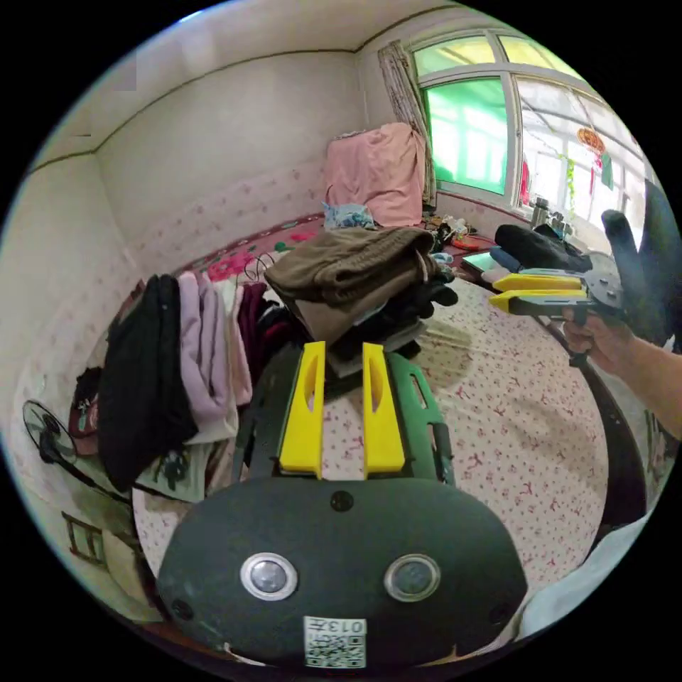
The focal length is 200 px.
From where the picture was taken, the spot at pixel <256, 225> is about 177 centimetres away.
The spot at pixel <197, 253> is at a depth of 171 centimetres.
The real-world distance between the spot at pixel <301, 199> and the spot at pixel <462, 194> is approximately 156 centimetres.
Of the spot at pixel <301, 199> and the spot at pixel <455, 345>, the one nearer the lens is the spot at pixel <455, 345>.
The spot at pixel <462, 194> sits 110 centimetres from the camera.
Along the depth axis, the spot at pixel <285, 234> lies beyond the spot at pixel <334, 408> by 123 centimetres.
